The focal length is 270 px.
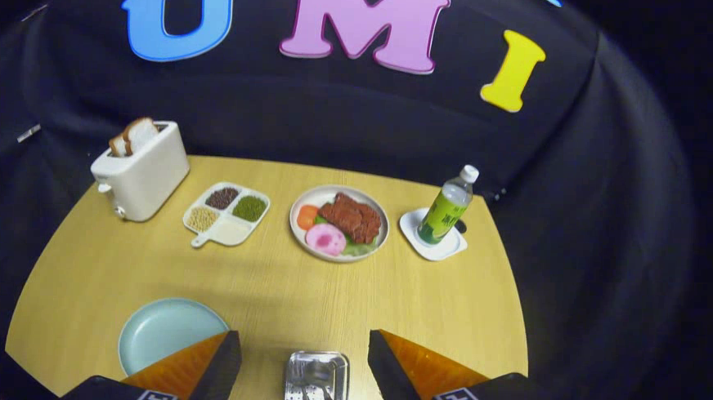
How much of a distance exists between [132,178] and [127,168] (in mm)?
28

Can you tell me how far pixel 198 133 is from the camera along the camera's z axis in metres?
0.641

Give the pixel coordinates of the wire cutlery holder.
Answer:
(316, 381)

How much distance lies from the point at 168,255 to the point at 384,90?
2.078ft

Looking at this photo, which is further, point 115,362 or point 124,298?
point 124,298

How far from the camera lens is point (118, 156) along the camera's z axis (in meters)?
0.393

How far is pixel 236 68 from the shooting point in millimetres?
519

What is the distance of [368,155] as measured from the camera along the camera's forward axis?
0.743 metres

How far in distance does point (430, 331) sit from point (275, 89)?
668 millimetres

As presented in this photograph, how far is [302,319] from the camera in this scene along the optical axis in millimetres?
376

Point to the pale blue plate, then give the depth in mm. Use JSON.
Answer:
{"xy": [163, 330], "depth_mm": 290}

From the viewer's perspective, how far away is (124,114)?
1.779 ft

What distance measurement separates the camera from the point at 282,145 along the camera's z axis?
0.703 metres

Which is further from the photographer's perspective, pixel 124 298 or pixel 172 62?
pixel 172 62

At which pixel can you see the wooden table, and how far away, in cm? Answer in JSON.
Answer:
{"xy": [269, 289], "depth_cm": 40.6}

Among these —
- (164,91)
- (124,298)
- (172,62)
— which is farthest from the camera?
(164,91)

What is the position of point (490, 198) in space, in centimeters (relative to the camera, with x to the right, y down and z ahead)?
(48.6, -2.0, 88.8)

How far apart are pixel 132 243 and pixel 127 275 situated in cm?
9.1

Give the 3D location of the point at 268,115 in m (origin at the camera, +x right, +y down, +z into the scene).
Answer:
(-0.213, -0.255, 0.631)

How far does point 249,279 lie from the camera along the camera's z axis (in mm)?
413
